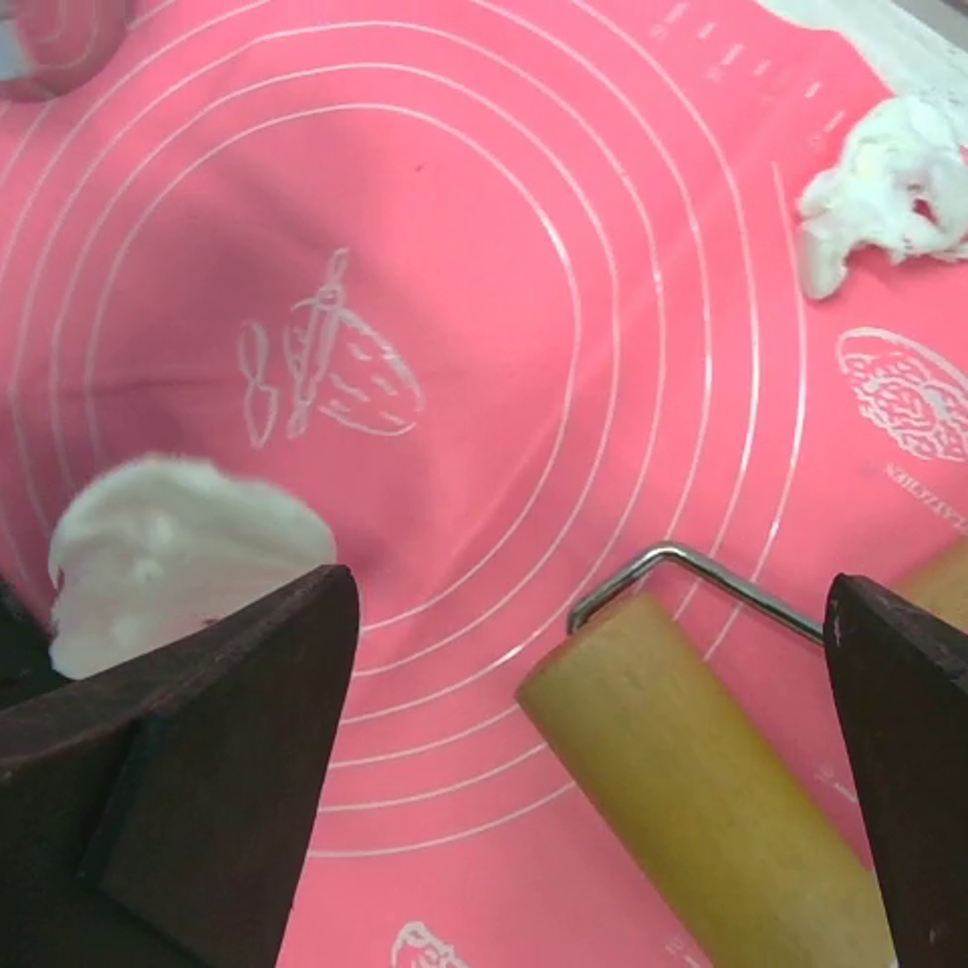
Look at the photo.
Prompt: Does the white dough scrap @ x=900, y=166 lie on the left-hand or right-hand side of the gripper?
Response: right

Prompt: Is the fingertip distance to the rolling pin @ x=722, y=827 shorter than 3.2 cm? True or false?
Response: false

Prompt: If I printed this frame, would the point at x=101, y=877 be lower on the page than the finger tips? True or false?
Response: true

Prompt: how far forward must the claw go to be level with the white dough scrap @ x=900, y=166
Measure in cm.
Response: 11.0

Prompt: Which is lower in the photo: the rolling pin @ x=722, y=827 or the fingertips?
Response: the rolling pin @ x=722, y=827

